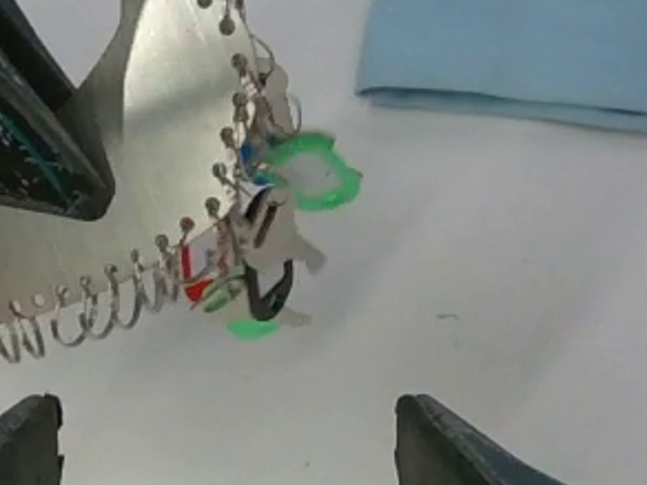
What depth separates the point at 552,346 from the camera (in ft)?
1.174

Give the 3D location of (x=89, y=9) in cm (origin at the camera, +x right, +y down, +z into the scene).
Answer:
(-14.0, -13.9, 51.8)

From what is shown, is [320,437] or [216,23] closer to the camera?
[216,23]

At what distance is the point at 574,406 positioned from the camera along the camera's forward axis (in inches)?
13.54

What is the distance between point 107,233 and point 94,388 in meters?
0.168

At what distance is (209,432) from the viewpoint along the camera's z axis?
366mm

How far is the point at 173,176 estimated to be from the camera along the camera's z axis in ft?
0.761

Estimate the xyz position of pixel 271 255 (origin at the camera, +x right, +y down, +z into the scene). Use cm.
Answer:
(-1.4, 0.4, 23.6)

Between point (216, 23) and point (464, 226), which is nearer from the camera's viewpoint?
point (216, 23)

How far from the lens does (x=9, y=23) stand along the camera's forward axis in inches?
8.67

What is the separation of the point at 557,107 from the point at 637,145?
0.125 ft

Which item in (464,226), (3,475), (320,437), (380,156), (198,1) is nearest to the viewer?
(3,475)

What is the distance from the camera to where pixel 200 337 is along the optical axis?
39.0 cm

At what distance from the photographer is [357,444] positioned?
0.351 meters

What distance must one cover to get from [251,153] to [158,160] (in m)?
0.026

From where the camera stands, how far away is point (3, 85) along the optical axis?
20.7 centimetres

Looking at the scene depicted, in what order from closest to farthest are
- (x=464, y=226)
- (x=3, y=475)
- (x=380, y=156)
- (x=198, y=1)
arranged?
(x=3, y=475)
(x=198, y=1)
(x=464, y=226)
(x=380, y=156)

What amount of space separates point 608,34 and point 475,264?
0.389ft

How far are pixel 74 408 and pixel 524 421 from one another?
196 mm

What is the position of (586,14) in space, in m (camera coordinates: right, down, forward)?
(0.115, -0.100, 0.405)

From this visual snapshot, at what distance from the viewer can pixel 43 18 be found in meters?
0.523

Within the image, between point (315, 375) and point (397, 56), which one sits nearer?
point (315, 375)

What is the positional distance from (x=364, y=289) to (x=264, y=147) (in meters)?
0.171
